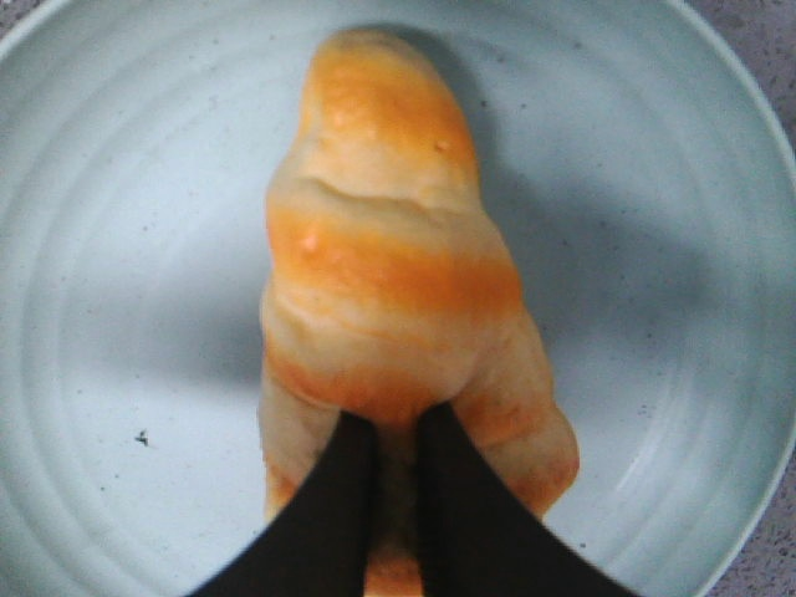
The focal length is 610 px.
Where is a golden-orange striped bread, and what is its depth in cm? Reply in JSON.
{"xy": [393, 316], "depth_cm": 10.5}
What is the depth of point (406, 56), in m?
0.115
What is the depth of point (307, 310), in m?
0.108
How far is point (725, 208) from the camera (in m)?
0.141
